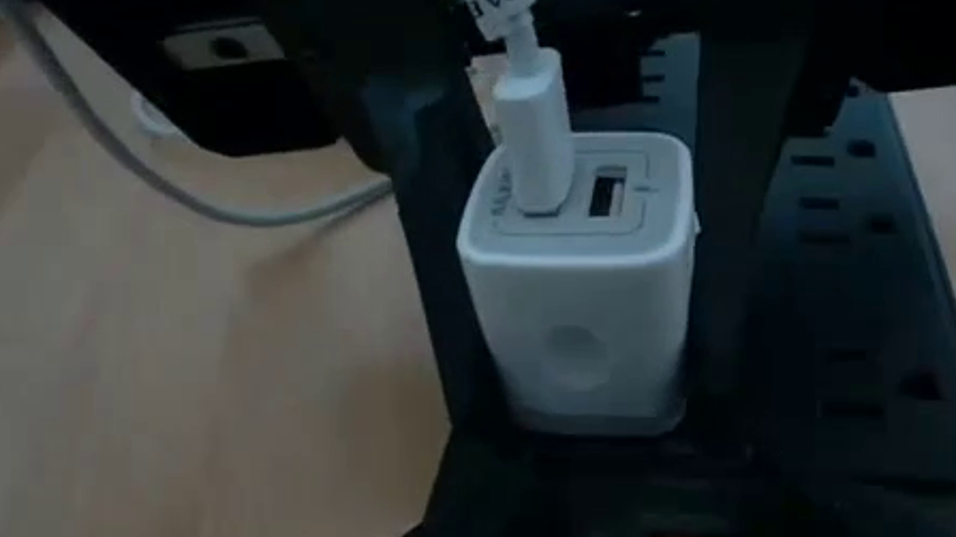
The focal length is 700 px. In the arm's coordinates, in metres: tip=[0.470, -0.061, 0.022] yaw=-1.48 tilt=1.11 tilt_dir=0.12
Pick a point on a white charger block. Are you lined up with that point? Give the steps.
White charger block: at (576, 274)
Going straight down, the gripper lands at: (650, 477)
Error right in the picture ≈ -0.009 m
Error up in the picture ≈ 0.005 m
Picture right, in the arm's axes = (cos(yaw), sin(yaw)) = (cos(-1.48), sin(-1.48)) = (0.091, -0.996)
Picture up, in the arm's axes = (-sin(yaw), cos(yaw)) = (0.996, 0.091)
Move = error right × picture right + error up × picture up = -0.009 × (0.091, -0.996) + 0.005 × (0.996, 0.091) = (0.004, 0.009) m
New position = tip + move = (0.470, -0.061) + (0.004, 0.009) = (0.474, -0.052) m
Distance to move = √(0.004² + 0.009²) = 0.010 m
Lined up (within 0.02 m)? 0.010 < 0.02, so yes
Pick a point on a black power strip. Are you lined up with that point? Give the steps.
Black power strip: at (865, 294)
Going straight down, the gripper lands at: (650, 477)
Error right in the picture ≈ 0.042 m
Error up in the picture ≈ 0.035 m
Picture right, in the arm's axes = (cos(yaw), sin(yaw)) = (cos(-1.48), sin(-1.48)) = (0.091, -0.996)
Picture up, in the arm's axes = (-sin(yaw), cos(yaw)) = (0.996, 0.091)
Move = error right × picture right + error up × picture up = 0.042 × (0.091, -0.996) + 0.035 × (0.996, 0.091) = (0.039, -0.039) m
New position = tip + move = (0.470, -0.061) + (0.039, -0.039) = (0.509, -0.100) m
Distance to move = √(0.039² + (-0.039)²) = 0.055 m
Lined up (within 0.02 m)? 0.055 ≥ 0.02, so no
